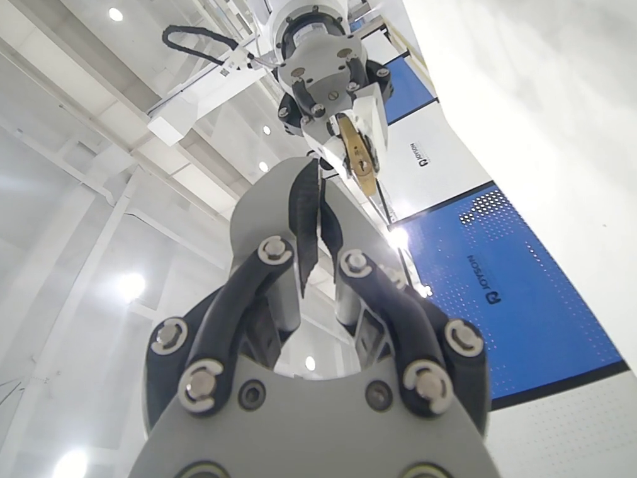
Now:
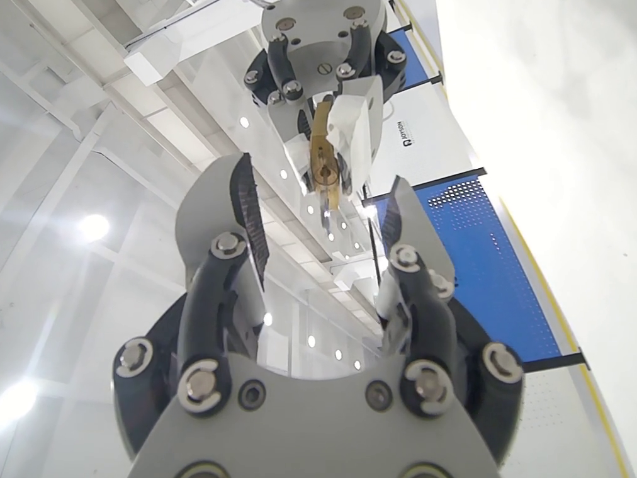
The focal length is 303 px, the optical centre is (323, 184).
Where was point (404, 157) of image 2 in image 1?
[424, 177]
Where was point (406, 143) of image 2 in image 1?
[422, 163]
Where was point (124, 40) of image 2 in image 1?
[145, 108]
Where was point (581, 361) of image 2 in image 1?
out of view
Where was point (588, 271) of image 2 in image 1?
[585, 248]
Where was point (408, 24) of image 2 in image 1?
[406, 51]
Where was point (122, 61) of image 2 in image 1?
[145, 127]
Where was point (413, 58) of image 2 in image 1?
[415, 80]
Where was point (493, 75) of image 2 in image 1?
[470, 89]
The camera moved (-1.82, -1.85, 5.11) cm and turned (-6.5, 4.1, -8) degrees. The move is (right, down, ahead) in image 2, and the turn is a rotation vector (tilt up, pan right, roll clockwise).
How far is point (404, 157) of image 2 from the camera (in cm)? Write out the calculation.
Same point in image 1: (424, 177)
Lens distortion: small
Without the rotation = (424, 177) rotated by (6.5, -4.1, 8) degrees = (403, 155)
Shift in y = 155 - 157 = -2 px, too small to triangulate
Depth by eye ≈ 301.0 cm
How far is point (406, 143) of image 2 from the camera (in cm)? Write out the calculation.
Same point in image 1: (422, 163)
Lens distortion: small
Without the rotation = (422, 163) rotated by (6.5, -4.1, 8) degrees = (404, 141)
Shift in x = 404 - 406 = -2 px, too small to triangulate
Depth by eye ≈ 310.5 cm
